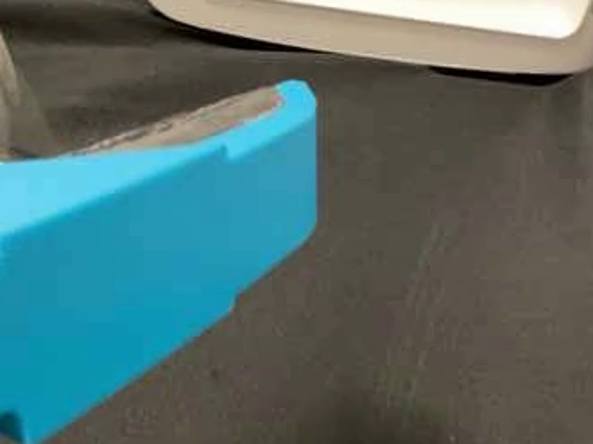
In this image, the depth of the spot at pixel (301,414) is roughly 9.6 inches.
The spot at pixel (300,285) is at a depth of 11.3 inches.
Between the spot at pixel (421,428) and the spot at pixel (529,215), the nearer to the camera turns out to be the spot at pixel (421,428).
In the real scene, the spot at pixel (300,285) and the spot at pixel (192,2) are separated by 7.5 inches, point to point.
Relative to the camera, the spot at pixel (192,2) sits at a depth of 16.0 inches.
